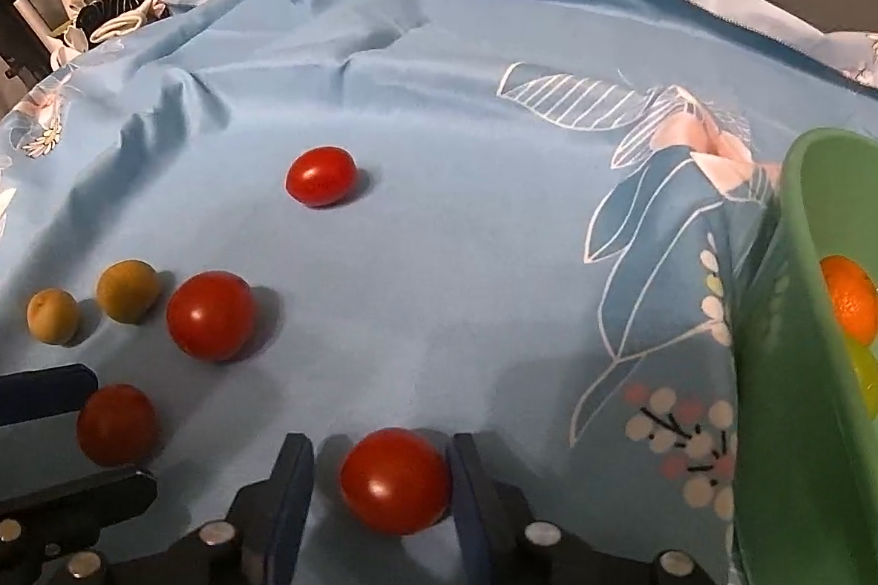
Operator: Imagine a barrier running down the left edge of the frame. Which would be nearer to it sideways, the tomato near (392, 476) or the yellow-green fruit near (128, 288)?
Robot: the yellow-green fruit
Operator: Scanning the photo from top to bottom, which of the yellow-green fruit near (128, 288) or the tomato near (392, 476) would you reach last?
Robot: the tomato
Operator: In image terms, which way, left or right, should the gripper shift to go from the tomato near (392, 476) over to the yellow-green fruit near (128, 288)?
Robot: left
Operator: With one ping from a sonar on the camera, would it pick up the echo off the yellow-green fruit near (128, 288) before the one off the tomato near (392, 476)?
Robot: no
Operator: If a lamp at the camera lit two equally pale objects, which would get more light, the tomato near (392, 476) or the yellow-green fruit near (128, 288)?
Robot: the tomato
